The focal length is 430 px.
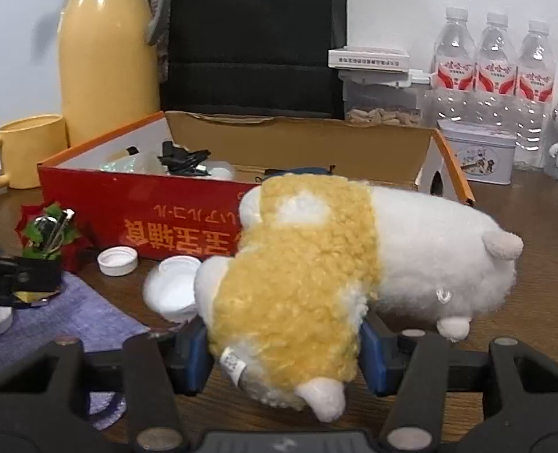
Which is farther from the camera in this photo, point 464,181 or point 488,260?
point 464,181

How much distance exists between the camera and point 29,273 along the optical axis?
0.18m

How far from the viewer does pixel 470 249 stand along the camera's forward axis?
5.62 inches

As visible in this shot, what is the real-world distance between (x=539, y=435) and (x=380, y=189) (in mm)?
113

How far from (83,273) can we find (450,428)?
0.26 metres

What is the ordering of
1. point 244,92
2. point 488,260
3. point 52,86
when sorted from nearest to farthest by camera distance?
point 488,260
point 244,92
point 52,86

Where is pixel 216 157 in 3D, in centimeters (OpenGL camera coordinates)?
(-7.7, 8.4, -51.4)

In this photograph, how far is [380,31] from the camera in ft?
1.94

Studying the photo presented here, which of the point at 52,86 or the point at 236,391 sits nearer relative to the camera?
the point at 236,391

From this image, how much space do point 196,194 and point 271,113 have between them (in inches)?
12.91

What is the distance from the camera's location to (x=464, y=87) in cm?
53.5

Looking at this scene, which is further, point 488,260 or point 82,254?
point 82,254

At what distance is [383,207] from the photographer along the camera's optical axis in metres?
0.15

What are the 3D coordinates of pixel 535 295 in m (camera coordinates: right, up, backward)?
(0.189, -0.053, -0.270)

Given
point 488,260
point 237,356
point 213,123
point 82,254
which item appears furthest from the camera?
point 213,123

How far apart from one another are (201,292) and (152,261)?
0.21 m

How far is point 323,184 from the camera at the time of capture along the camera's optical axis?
149mm

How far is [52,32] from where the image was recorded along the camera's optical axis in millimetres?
762

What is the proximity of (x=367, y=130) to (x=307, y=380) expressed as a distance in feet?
1.27

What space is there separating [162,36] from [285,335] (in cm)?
59.9

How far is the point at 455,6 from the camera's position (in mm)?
538

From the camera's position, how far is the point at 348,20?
0.60 metres

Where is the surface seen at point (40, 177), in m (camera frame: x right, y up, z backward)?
(-0.198, 0.040, -0.312)
